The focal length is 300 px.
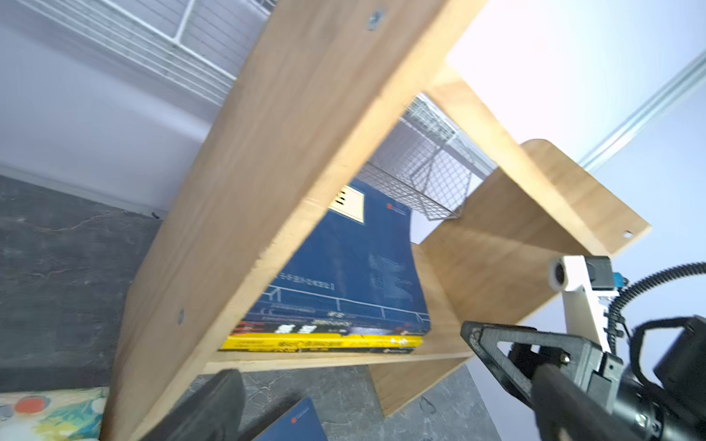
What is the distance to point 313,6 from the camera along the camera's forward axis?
184 mm

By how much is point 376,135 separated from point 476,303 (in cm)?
40.3

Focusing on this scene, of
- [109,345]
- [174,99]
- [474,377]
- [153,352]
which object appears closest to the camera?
[153,352]

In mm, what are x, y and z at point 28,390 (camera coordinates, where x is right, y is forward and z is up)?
(-300, 314, -148)

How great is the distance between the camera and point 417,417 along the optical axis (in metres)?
0.575

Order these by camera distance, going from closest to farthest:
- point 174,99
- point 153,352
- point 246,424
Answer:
point 153,352, point 246,424, point 174,99

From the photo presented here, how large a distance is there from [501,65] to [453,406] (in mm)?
669

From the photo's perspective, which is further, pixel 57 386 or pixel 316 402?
pixel 316 402

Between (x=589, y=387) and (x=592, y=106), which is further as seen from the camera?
(x=592, y=106)

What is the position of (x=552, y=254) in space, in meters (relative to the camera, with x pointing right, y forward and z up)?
(0.270, 0.382, -0.043)

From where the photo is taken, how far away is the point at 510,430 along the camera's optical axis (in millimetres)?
692

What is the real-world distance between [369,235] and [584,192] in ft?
0.983

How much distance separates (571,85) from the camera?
586 mm

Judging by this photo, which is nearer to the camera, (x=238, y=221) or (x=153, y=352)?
(x=238, y=221)

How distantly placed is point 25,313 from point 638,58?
3.486 feet

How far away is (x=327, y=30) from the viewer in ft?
0.529

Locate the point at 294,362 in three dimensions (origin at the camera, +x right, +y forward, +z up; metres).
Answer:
(-0.046, 0.255, -0.110)

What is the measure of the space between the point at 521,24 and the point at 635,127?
0.477 meters

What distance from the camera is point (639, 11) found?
1.679ft

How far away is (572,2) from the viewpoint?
1.552 ft

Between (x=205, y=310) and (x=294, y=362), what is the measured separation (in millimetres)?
97

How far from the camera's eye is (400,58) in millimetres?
107

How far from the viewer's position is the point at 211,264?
0.206 meters
